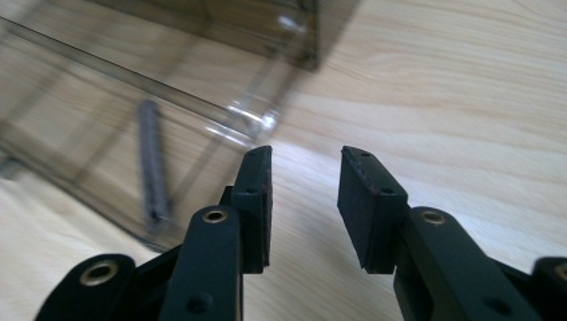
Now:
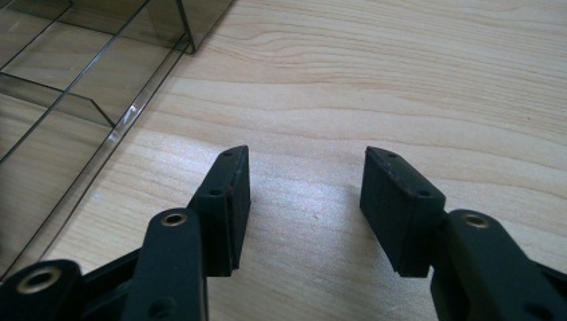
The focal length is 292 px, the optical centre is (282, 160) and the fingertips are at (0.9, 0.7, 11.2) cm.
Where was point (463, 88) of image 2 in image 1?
out of view
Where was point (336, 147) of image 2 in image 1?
[448, 173]
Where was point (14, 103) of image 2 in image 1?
[170, 108]
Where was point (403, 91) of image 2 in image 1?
[518, 121]
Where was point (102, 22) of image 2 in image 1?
[236, 37]
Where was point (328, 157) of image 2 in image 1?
[439, 181]
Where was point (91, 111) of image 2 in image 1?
[235, 121]
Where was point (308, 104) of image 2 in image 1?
[420, 128]
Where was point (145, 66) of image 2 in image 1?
[273, 80]
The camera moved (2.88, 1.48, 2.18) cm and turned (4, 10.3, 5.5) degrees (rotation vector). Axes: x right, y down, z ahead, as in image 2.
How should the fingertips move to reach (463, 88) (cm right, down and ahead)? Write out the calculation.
Match in image 1: out of view, so can't triangulate
Depth ~ 13.9 cm
Right of the camera = (x - centre x) * depth / focal length = (463 - 282) * 13.9 / 292 = 8.6 cm
Down from the camera = (y - centre y) * depth / focal length = (88 - 160) * 13.9 / 292 = -3.4 cm
From the fingertips = (right, down, depth) - fingertips = (8.6, -3.4, 13.9) - (0.9, 0.7, 11.2) = (7.7, -4.1, 2.7) cm
Between the fingers? no
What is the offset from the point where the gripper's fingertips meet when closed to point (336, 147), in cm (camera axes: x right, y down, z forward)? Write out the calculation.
Match in image 1: (448, 173)
Lens distortion: small
Corrected for the turn = (448, 173) rotated by (-4, -10.3, -5.5) degrees = (386, 179)
Disparity in x = 386 - 336 = 50 px
Pixels from centre = 386 - 282 = 104 px
Depth = (focal length * move right - pixels from centre * move ahead) / disparity = (292 * 2.88 - 104 * 2.18) / 50 = (840.96 - 226.72) / 50 = 614.24 / 50 = 12.3 cm
Right of the camera = (x - centre x) * depth / focal length = (336 - 282) * 12.3 / 292 = 2.3 cm
Down from the camera = (y - centre y) * depth / focal length = (147 - 160) * 12.3 / 292 = -0.5 cm
From the fingertips = (right, down, depth) - fingertips = (2.3, -0.5, 12.3) - (0.9, 0.7, 11.2) = (1.4, -1.2, 1.1) cm
Between the fingers? maybe
